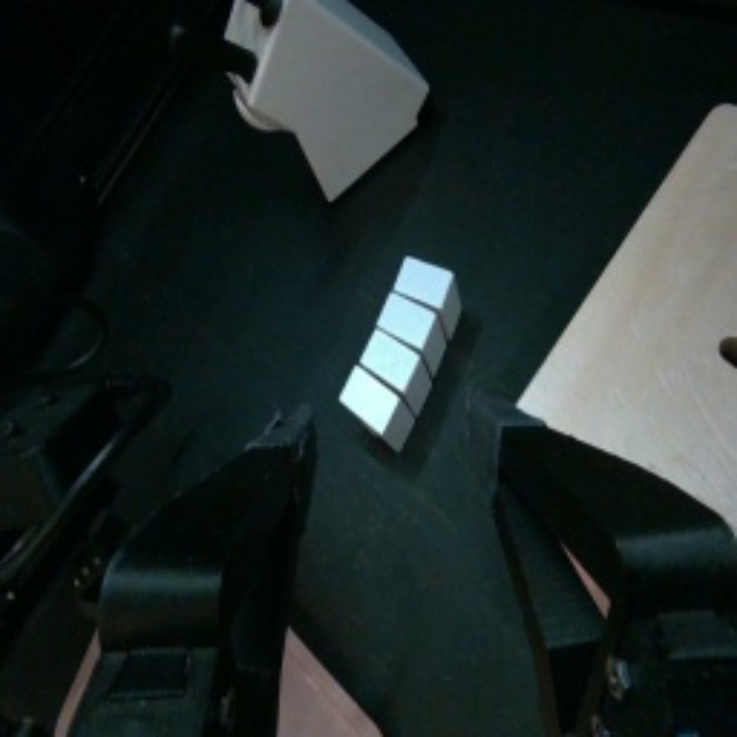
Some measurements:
Operator: is pixel (165, 654) closer than 0.1 meters to the camera
(a) Yes (b) No
Robot: (a) Yes
Operator: Tell me the distance from the viewpoint to pixel (686, 603).
(a) 0.071 meters (b) 0.102 meters
Robot: (a) 0.071 meters
Operator: Less than 0.13 meters between the lens and pixel (211, 606)?
(a) No (b) Yes
Robot: (b) Yes
Operator: What's the 3D distance pixel (165, 654) to pixel (686, 603)?
(a) 0.050 meters (b) 0.019 meters (c) 0.031 meters (d) 0.082 meters
Robot: (d) 0.082 meters
